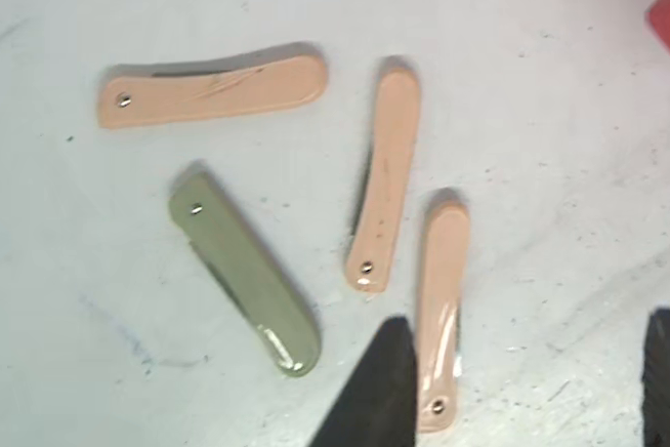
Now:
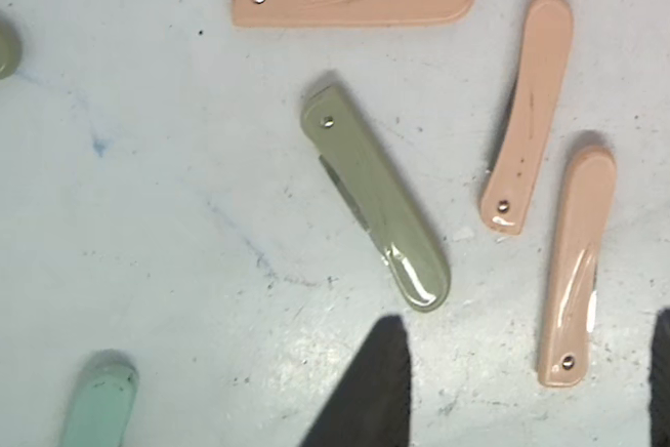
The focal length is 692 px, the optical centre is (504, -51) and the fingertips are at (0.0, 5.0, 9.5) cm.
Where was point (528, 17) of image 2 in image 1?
[379, 92]
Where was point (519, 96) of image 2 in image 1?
[376, 164]
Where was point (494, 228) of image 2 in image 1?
[360, 289]
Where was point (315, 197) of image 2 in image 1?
[187, 281]
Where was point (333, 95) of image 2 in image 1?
[200, 184]
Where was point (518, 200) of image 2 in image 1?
[381, 260]
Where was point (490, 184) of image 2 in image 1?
[353, 248]
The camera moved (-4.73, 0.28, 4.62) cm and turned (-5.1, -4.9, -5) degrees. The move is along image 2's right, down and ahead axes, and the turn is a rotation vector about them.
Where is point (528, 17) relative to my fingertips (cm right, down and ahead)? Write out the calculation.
Same point in image 1: (379, 92)
Lens distortion: small
Without the rotation = (379, 92) rotated by (5.1, 4.9, 5) degrees = (432, 19)
Parallax in x = 432 - 528 = -96 px
Pixels from centre = 432 - 504 = -72 px
Depth = (focal length * move right - pixels from centre * move ahead) / parallax = (692 * (-4.73) - (-72) * 4.62) / (-96) = (-3273.16 - (-332.64)) / (-96) = -2940.52 / (-96) = 30.6 cm
Right of the camera: about 1.1 cm
Down from the camera: about 2.8 cm
From the fingertips = (right, down, depth) - fingertips = (1.1, 2.8, 30.6) - (0.0, 5.0, 9.5) = (1.1, -2.2, 21.1) cm
Between the fingers? no
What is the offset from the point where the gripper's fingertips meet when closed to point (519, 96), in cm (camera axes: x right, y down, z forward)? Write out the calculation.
Same point in image 1: (376, 164)
Lens distortion: small
Without the rotation = (376, 164) rotated by (5.1, 4.9, 5) degrees = (424, 87)
Parallax in x = 424 - 519 = -95 px
Pixels from centre = 424 - 504 = -80 px
Depth = (focal length * move right - pixels from centre * move ahead) / parallax = (692 * (-4.73) - (-80) * 4.62) / (-95) = (-3273.16 - (-369.6)) / (-95) = -2903.56 / (-95) = 30.6 cm
Right of the camera: about 0.7 cm
Down from the camera: about 6.1 cm
From the fingertips = (right, down, depth) - fingertips = (0.7, 6.1, 30.6) - (0.0, 5.0, 9.5) = (0.7, 1.1, 21.1) cm
Between the fingers? no
